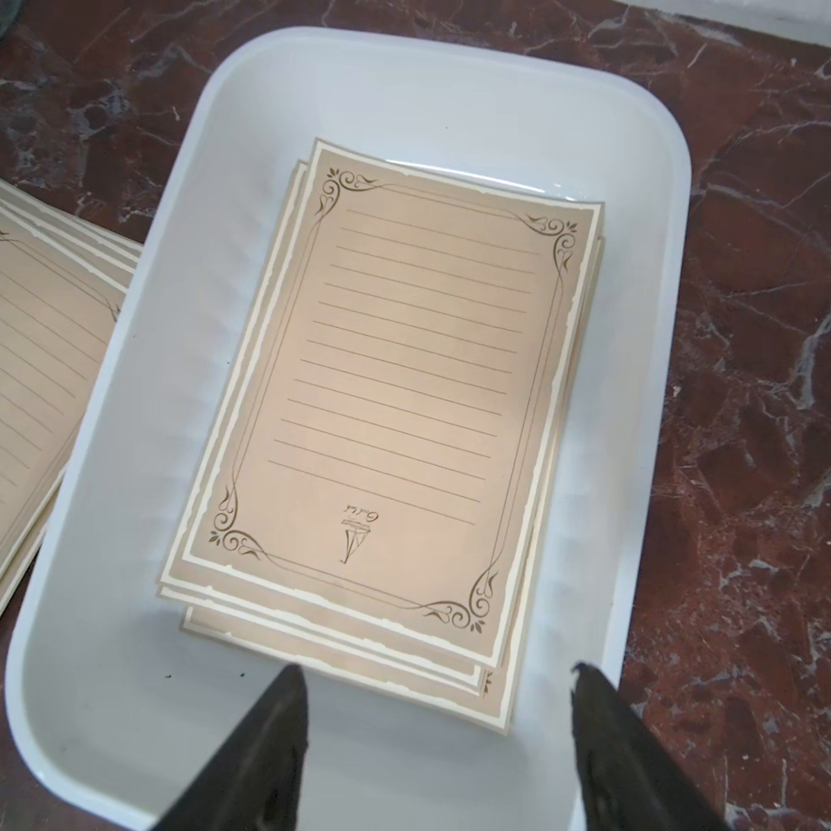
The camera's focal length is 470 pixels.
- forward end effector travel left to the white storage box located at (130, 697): 88mm
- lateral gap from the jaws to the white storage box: Left by 155mm
